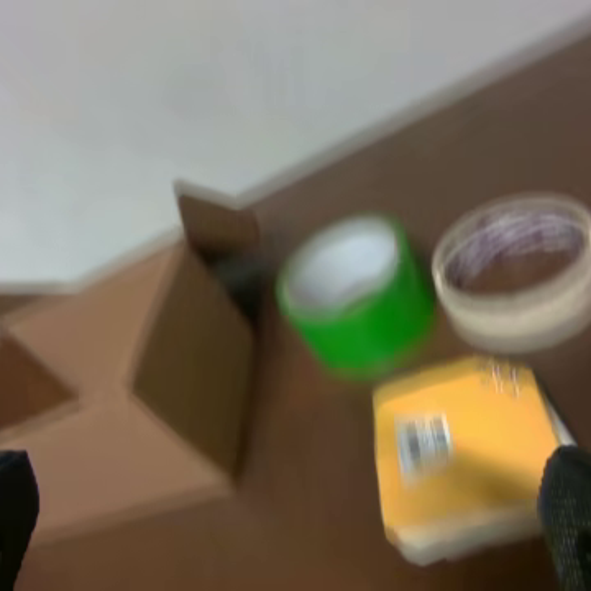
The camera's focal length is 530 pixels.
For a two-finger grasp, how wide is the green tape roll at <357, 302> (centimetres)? 7.8 centimetres
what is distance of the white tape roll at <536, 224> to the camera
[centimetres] 32.2 centimetres
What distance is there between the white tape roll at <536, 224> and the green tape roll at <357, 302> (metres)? 0.125 metres
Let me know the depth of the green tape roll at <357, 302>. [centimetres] 29.6 centimetres
